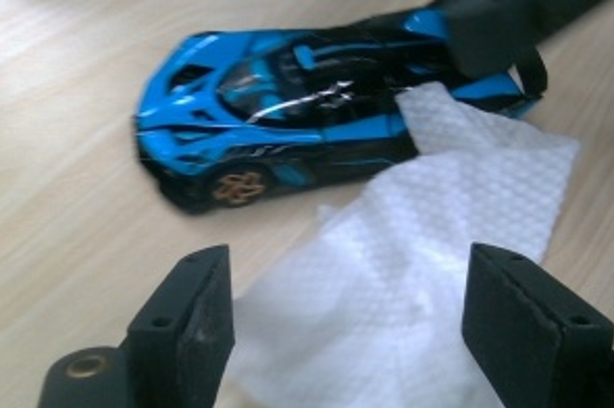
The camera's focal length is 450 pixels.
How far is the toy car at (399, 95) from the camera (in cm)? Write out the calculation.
Real size ≈ 14.8 cm
Edge pixels: (136, 131), (547, 75)
Size in the image = √((547 − 136)² + (131 − 75)²) = 415 px
Distance from the camera = focal length × real size ÷ size in the image = 450 × 14.8 ÷ 415 = 16.0 cm
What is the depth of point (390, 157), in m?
0.166
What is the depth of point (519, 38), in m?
0.151
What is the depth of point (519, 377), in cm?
7.8
